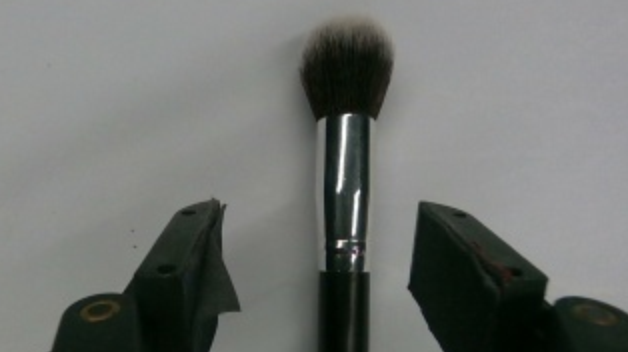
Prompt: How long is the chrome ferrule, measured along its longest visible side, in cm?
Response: 5.0

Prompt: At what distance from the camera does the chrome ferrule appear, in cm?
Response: 14.1

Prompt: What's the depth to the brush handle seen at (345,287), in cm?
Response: 13.8

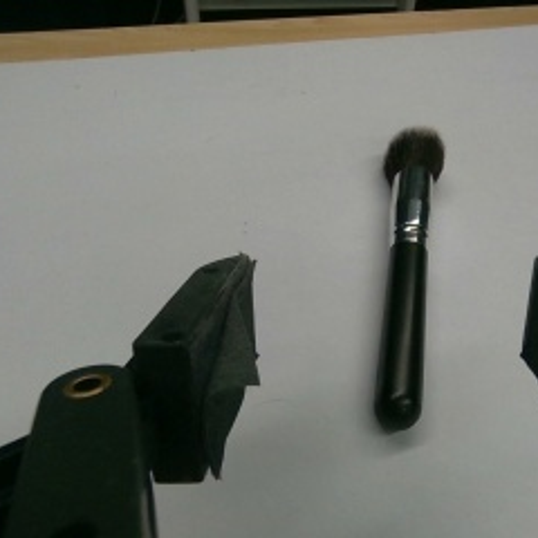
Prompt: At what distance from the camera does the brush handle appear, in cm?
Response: 16.2

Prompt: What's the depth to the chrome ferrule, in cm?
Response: 23.5

